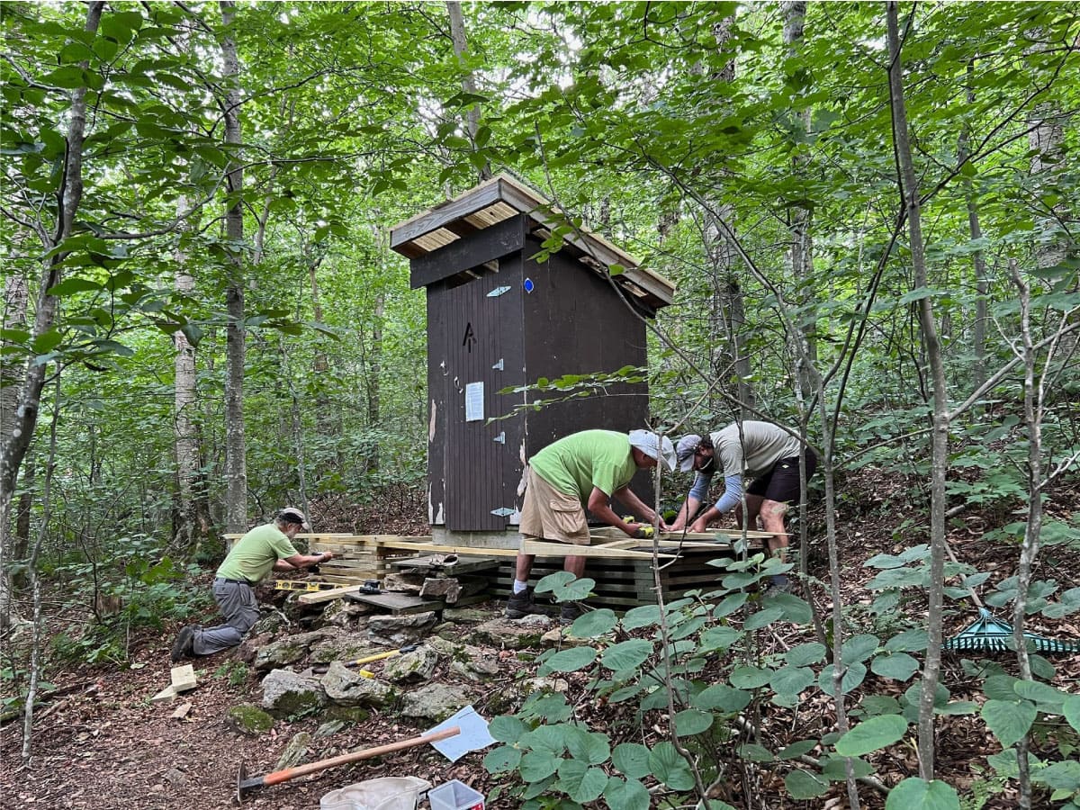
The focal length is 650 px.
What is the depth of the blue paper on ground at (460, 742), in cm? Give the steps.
Edges: (437, 751), (486, 720)
Actual span ≈ 30.5 cm
Span in the image = √((486 − 437)² + (751 − 720)²) = 58 px
Depth = focal length × actual span / span in the image = 650 × 30.5 / 58 = 341.8 cm
